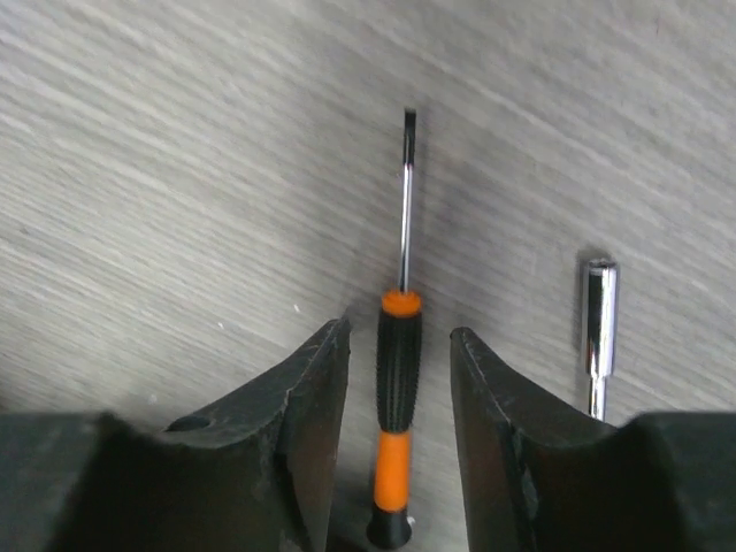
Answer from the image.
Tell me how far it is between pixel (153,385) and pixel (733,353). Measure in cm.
about 18.8cm
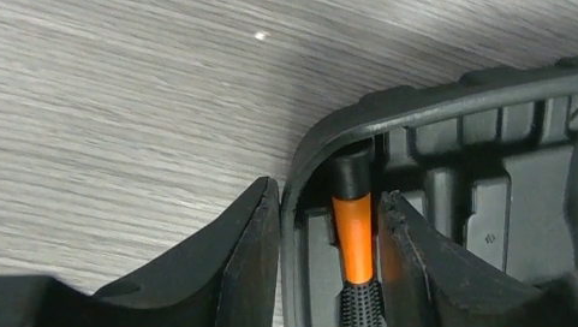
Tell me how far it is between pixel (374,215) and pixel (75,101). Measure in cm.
about 9.6cm
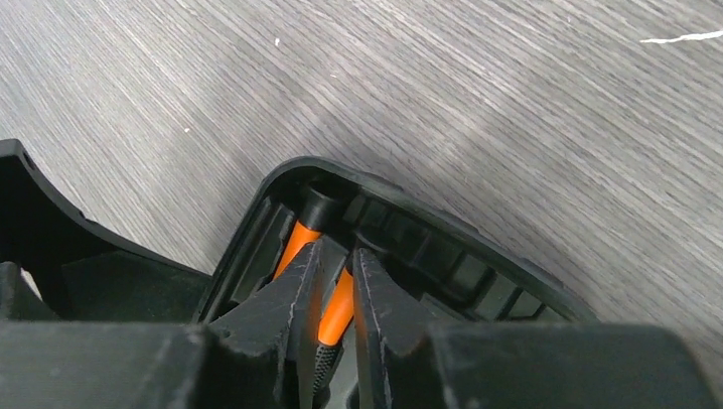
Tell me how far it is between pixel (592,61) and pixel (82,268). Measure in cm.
about 20.7cm
